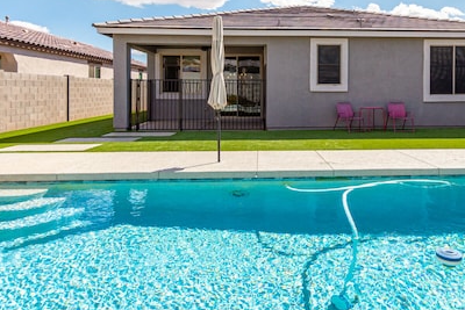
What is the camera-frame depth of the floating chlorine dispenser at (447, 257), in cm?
373.8
